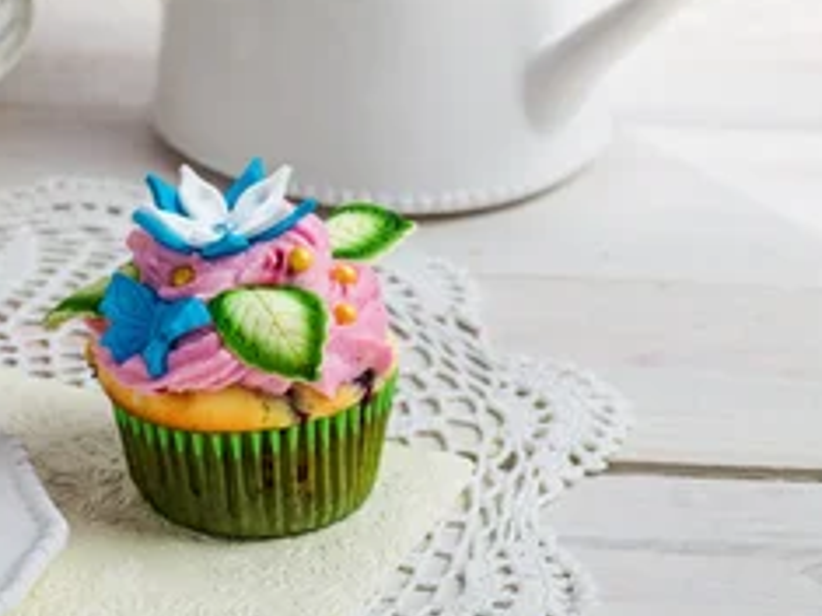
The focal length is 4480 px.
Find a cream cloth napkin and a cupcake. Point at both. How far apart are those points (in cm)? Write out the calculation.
Cream cloth napkin: pixel (134, 607), depth ~ 103.2 cm
Cupcake: pixel (246, 355), depth ~ 102.9 cm
Gap in the image plane ~ 6.3 cm
Depth gap = 103.2 - 102.9 = 0.3 cm
Straight-line distance = sqrt(gap in the image plane**2 + depth gap**2) = sqrt(6.3**2 + 0.3**2) = 6.3 cm
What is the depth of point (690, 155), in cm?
129.8
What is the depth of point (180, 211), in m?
1.06
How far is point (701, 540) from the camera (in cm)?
107.2
